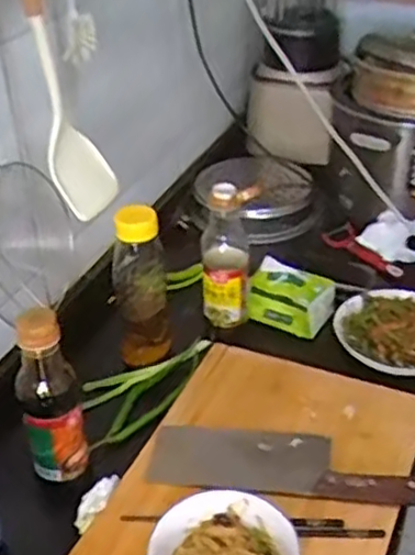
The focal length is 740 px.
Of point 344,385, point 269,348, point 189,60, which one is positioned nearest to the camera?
point 344,385

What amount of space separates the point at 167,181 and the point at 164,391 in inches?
18.70

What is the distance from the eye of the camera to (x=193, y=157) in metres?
1.306

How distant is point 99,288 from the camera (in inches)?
38.37

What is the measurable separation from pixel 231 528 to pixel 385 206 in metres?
0.579

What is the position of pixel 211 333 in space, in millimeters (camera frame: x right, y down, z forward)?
(5, 79, 1033)

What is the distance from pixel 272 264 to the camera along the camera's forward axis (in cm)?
103.9

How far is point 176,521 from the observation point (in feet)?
2.351

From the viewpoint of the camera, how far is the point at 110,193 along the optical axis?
2.826ft

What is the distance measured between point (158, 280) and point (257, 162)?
445 millimetres

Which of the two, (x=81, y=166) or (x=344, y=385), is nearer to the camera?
(x=81, y=166)

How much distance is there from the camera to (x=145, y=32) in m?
1.198

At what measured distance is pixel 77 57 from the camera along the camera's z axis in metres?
0.888

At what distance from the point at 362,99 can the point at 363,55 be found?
0.062 meters

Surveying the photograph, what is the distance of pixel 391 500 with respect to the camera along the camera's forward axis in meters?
0.769

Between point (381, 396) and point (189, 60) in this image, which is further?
point (189, 60)

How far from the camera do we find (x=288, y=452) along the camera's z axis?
2.732ft

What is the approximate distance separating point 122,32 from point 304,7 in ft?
1.021

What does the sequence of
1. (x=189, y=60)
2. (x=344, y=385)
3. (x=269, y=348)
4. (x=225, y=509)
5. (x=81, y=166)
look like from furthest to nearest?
(x=189, y=60)
(x=269, y=348)
(x=344, y=385)
(x=81, y=166)
(x=225, y=509)

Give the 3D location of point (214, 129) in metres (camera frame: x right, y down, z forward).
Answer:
(0.012, -0.252, 1.267)

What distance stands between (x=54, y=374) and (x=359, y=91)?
0.637m

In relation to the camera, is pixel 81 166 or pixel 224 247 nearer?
pixel 81 166

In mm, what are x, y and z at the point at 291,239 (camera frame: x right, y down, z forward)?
(140, -64, 1231)
